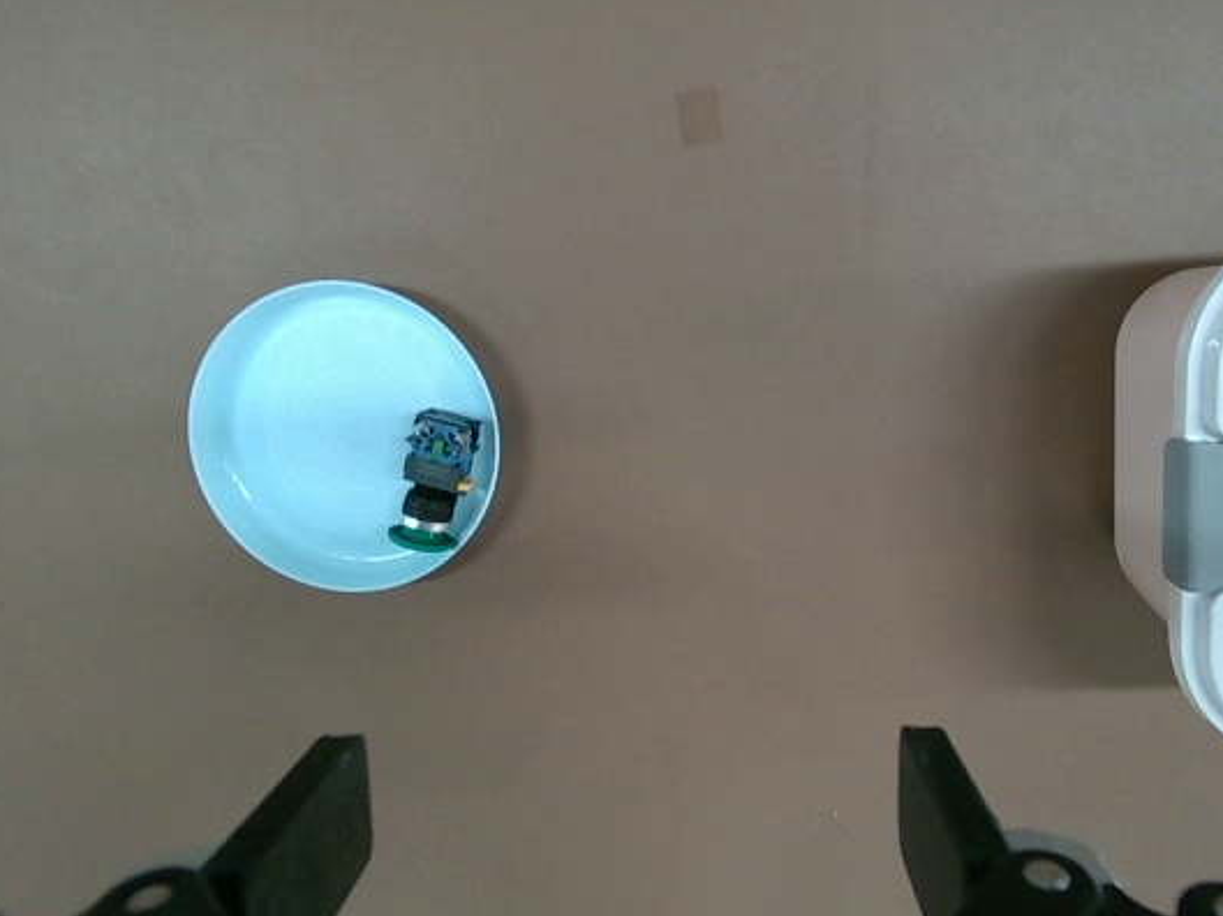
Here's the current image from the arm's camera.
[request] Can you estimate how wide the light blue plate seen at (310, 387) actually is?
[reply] Close to 0.185 m.
